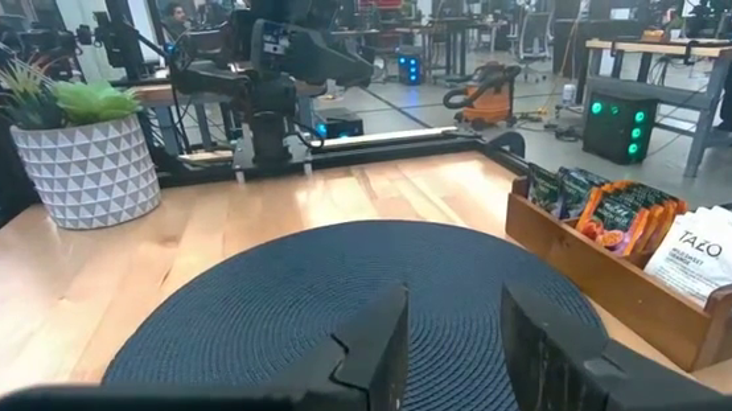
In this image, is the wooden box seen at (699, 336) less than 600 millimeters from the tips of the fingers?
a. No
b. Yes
b
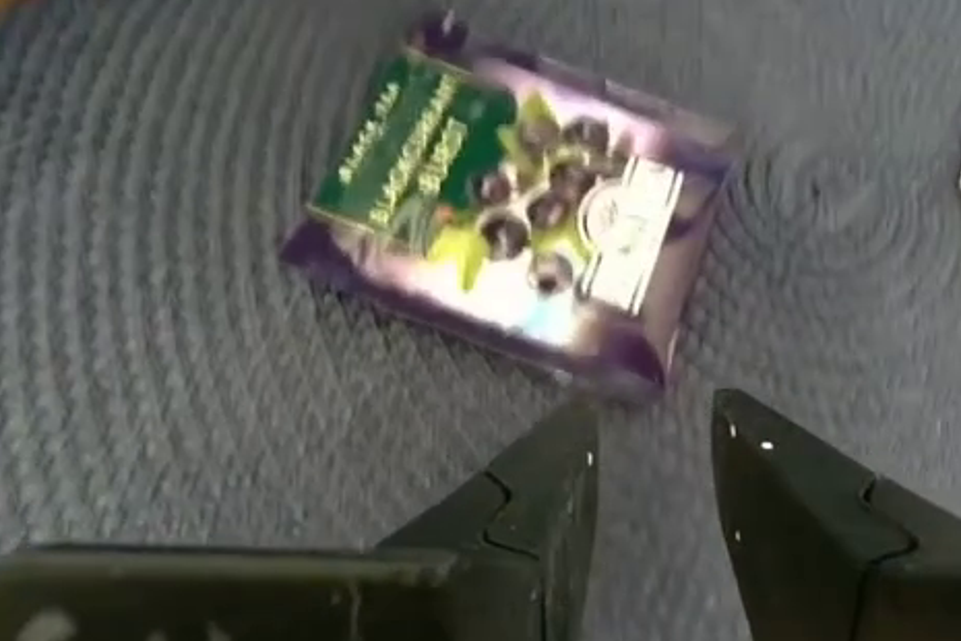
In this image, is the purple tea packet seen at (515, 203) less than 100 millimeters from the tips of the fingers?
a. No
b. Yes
b
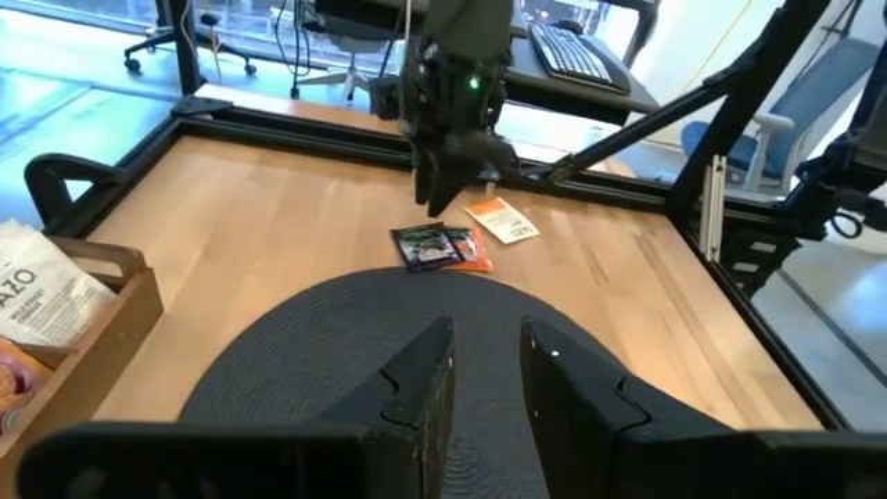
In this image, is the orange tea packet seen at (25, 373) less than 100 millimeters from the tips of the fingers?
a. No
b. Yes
a
